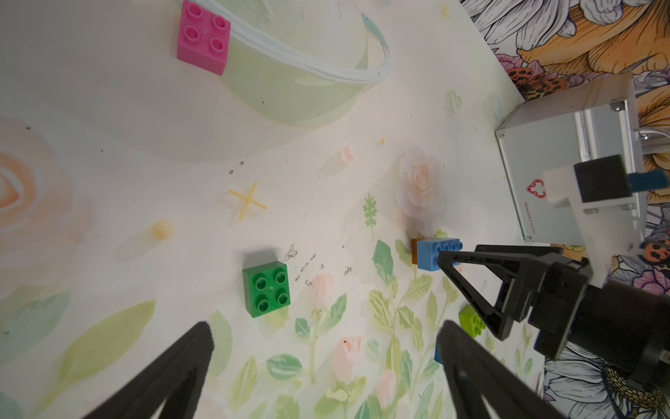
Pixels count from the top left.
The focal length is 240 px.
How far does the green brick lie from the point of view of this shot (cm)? Approximately 18.4cm.
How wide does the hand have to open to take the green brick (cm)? Approximately 3.4cm.
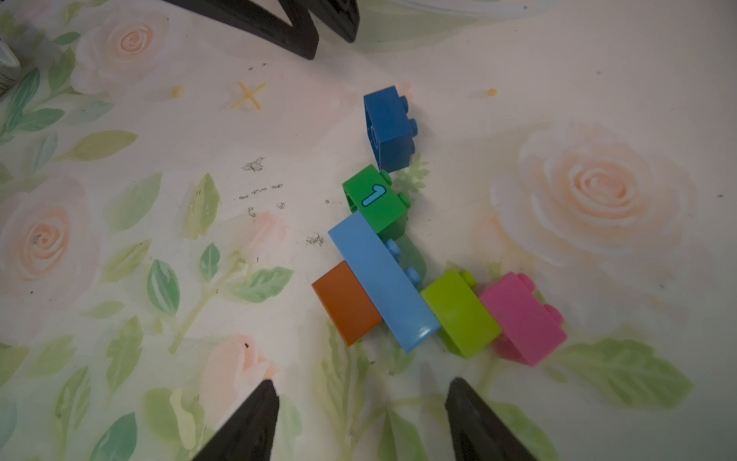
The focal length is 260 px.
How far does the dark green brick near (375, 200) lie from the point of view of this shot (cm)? Approximately 13.0cm.
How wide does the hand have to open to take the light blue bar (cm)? Approximately 1.9cm.
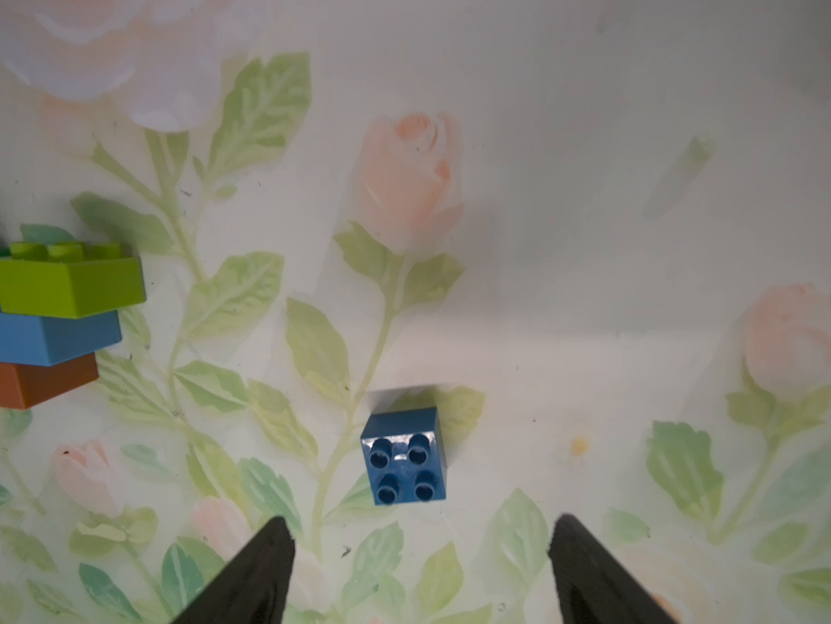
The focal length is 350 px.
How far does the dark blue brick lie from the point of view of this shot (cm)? Approximately 14.7cm.
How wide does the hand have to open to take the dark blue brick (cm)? Approximately 3.3cm.
